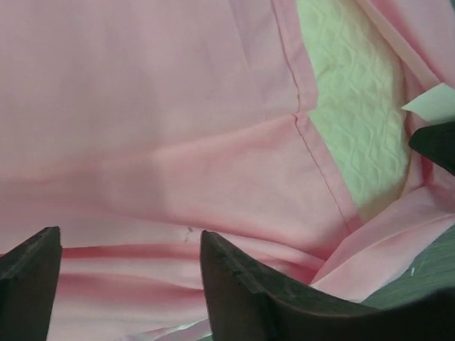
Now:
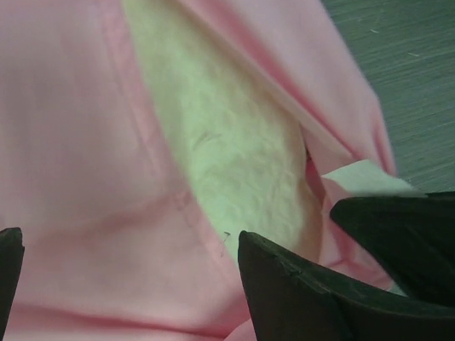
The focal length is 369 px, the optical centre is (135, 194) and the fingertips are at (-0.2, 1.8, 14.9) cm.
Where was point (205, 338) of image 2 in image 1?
[315, 258]
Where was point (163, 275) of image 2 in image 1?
[283, 194]
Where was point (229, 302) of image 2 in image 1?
[338, 226]
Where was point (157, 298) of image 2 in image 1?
[277, 215]
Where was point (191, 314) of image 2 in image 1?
[305, 233]
